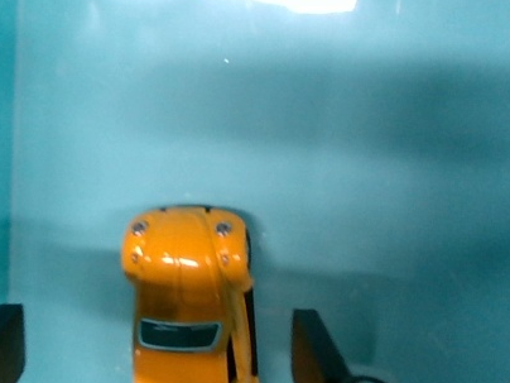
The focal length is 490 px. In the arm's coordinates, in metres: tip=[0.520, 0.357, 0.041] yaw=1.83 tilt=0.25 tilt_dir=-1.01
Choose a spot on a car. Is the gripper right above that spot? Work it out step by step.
Car: at (191, 333)
Where the gripper would land: (166, 325)
Gap right in the picture ≈ 0.009 m
Gap up in the picture ≈ -0.002 m
Picture right, in the arm's axes = (cos(yaw), sin(yaw)) = (cos(1.83), sin(1.83)) = (-0.256, 0.967)
Picture up, in the arm's axes = (-sin(yaw), cos(yaw)) = (-0.967, -0.256)
Move = gap right × picture right + gap up × picture up = 0.009 × (-0.256, 0.967) + (-0.002) × (-0.967, -0.256) = (0.000, 0.009) m
New position = tip + move = (0.520, 0.357) + (0.000, 0.009) = (0.520, 0.366) m
Length of the move = √(0.000² + 0.009²) = 0.009 m
Lined up (within 0.02 m)? 0.009 < 0.02, so yes
